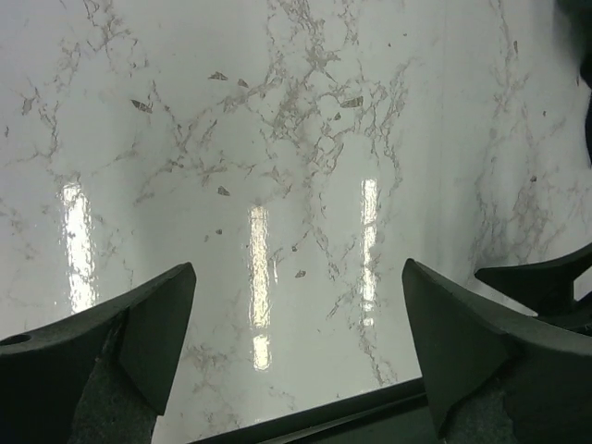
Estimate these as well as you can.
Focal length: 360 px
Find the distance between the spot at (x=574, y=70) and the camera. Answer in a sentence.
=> The spot at (x=574, y=70) is at a depth of 47.2 centimeters.
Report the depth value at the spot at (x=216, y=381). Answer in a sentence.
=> From where the picture was taken, the spot at (x=216, y=381) is about 31.8 centimeters away.
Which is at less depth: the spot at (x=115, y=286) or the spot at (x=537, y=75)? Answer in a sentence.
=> Between the spot at (x=115, y=286) and the spot at (x=537, y=75), the lens is nearest to the spot at (x=115, y=286).
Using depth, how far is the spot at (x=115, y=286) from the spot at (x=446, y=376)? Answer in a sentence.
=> The spot at (x=115, y=286) and the spot at (x=446, y=376) are 25.1 centimeters apart.
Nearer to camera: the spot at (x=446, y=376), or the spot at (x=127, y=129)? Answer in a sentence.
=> Of the spot at (x=127, y=129) and the spot at (x=446, y=376), the one nearer the lens is the spot at (x=446, y=376).
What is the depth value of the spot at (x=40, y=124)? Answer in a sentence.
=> Seen from the camera, the spot at (x=40, y=124) lies at a depth of 24.4 centimeters.
